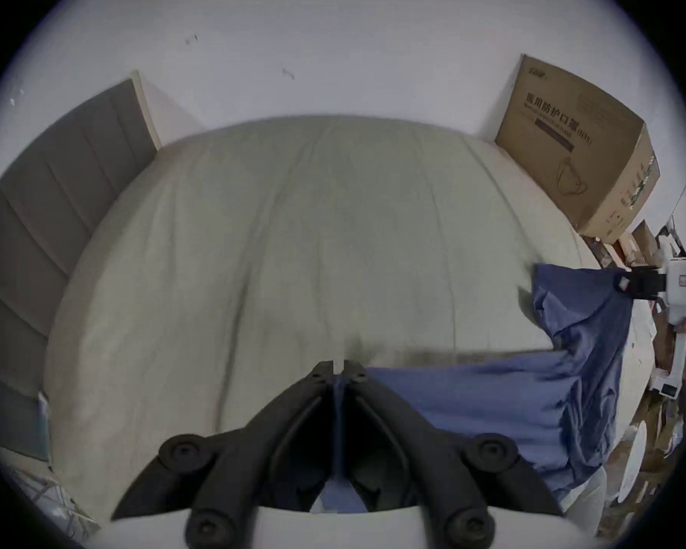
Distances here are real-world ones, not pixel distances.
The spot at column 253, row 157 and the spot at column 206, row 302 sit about 38.5cm from each other.
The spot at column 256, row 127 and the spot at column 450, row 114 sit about 75.5cm from each other.
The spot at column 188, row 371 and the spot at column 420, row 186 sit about 49.3cm from each other.
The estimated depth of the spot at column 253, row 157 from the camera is 45.2cm.
